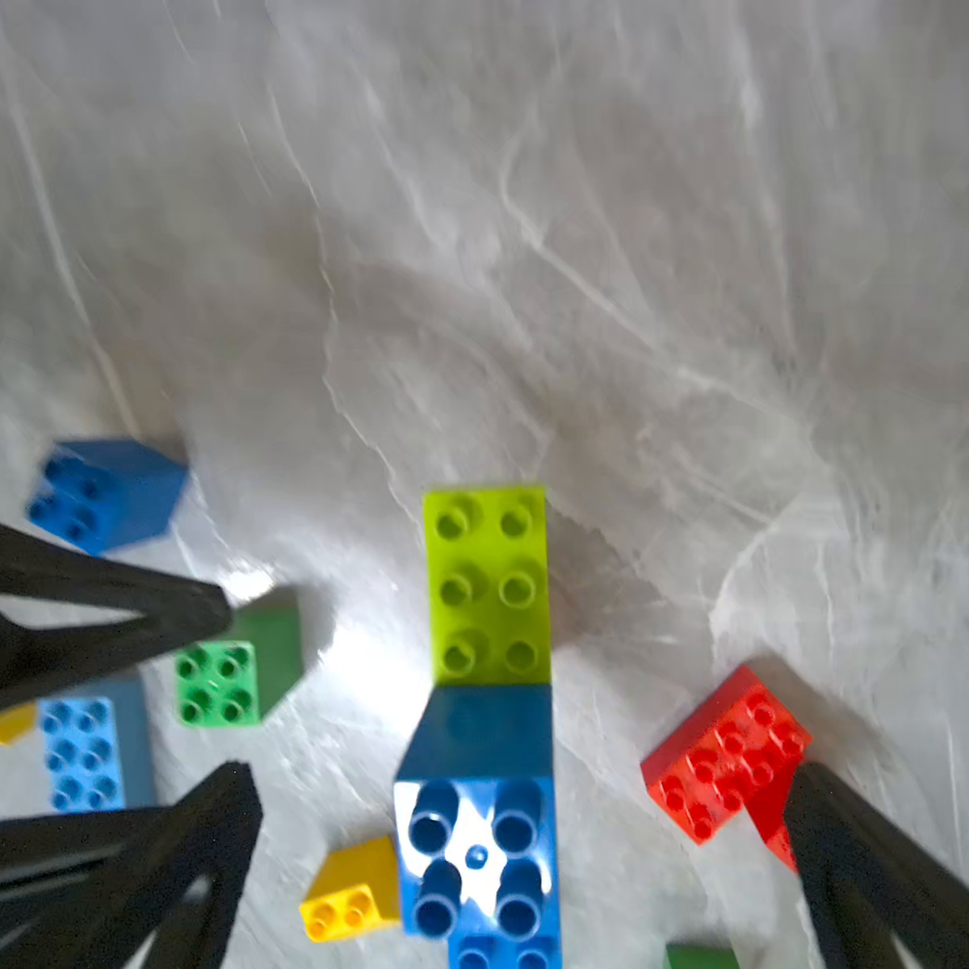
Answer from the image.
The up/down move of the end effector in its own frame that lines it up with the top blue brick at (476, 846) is 1.9 cm down.
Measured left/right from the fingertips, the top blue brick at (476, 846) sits 0.9 cm to the left.
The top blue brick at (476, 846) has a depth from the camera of 10.7 cm.
